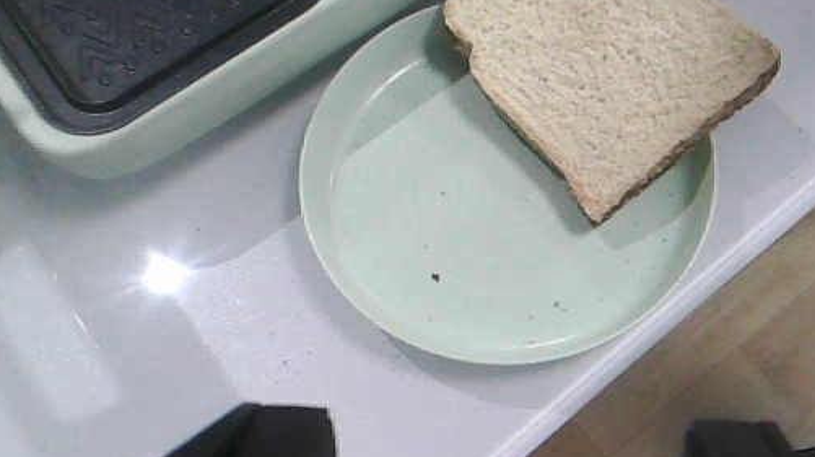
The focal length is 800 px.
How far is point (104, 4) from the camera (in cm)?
34.6
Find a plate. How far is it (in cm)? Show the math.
Pixel: (444, 231)
Endpoints: (311, 121), (665, 294)
Apparent size = √((665 − 311)² + (294 − 121)²) = 394 px
Physical size ≈ 17.6 cm
Distance = focal length × physical size ÷ apparent size = 800 × 17.6 ÷ 394 = 35.7 cm
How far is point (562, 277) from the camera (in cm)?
35.4
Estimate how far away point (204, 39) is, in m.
0.336
